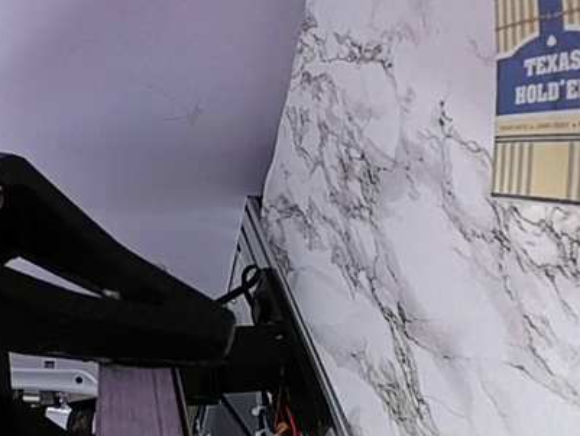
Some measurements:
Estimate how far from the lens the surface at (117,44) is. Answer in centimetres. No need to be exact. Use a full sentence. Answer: The distance between the camera and the surface at (117,44) comes out to 47 cm.
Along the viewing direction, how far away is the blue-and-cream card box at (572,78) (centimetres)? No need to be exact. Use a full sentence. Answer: The distance between the lens and the blue-and-cream card box at (572,78) is 16 cm.
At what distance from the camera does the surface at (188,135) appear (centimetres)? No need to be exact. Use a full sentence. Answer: By my estimate, the surface at (188,135) is 55 cm from the camera.
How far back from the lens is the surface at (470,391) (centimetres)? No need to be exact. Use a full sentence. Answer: Along the camera's viewing axis, the surface at (470,391) is 23 cm out.
